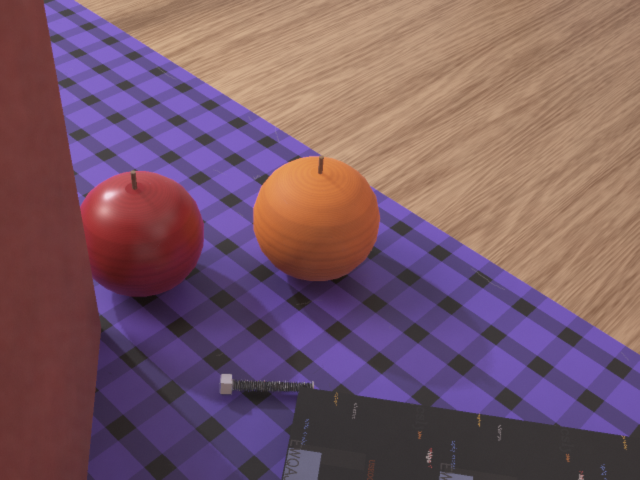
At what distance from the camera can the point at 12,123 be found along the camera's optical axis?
0.795 feet

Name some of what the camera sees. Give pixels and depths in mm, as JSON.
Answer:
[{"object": "bolt", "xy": [258, 385], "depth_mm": 389}]

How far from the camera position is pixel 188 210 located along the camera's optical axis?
412 millimetres

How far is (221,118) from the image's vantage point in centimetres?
56.0

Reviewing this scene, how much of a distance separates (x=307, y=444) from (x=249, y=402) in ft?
0.145

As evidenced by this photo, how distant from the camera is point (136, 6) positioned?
7.472 feet

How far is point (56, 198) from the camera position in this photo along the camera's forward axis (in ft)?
1.010

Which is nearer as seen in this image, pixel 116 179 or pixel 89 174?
pixel 116 179

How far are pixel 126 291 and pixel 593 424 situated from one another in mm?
237

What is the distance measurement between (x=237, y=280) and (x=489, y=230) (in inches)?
50.73

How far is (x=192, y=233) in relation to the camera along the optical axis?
411 mm

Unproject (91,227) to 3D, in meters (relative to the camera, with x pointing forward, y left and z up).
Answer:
(0.399, 0.111, 0.006)

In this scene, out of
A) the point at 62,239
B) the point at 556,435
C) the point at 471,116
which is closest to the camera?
the point at 62,239

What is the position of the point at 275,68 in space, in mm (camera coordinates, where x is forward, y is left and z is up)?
(2084, 113, 435)

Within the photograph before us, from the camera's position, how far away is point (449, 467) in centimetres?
35.3

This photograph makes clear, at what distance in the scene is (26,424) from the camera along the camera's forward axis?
24.6 cm

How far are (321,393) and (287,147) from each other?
21.0cm

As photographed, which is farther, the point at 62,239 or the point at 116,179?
the point at 116,179
